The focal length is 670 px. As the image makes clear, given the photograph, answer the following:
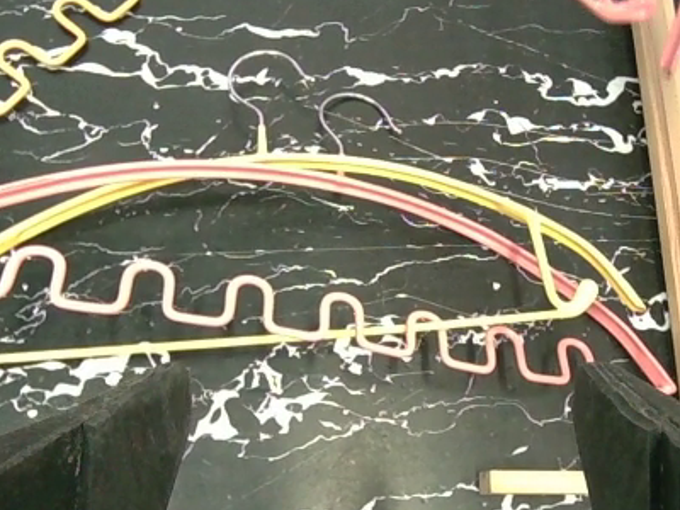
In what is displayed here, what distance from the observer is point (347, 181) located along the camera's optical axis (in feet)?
1.328

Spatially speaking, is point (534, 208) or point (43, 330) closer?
point (43, 330)

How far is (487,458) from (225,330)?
168mm

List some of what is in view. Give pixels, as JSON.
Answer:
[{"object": "yellow hanger", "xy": [215, 340]}]

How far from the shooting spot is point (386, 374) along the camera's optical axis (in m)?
0.389

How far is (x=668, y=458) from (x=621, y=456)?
22 mm

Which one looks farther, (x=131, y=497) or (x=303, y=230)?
(x=303, y=230)

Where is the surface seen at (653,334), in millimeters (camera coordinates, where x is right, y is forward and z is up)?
(202, 409, -50)

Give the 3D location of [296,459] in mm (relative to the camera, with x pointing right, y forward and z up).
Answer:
(-24, 368, -113)

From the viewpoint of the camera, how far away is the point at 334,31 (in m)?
0.479

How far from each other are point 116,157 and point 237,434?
7.33 inches

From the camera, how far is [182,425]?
5.80 inches

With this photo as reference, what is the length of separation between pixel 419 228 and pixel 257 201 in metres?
0.102

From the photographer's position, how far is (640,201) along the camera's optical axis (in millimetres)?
446

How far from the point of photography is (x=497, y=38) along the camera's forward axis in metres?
0.488

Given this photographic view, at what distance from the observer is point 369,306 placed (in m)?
0.404

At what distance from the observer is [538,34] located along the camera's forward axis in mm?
492
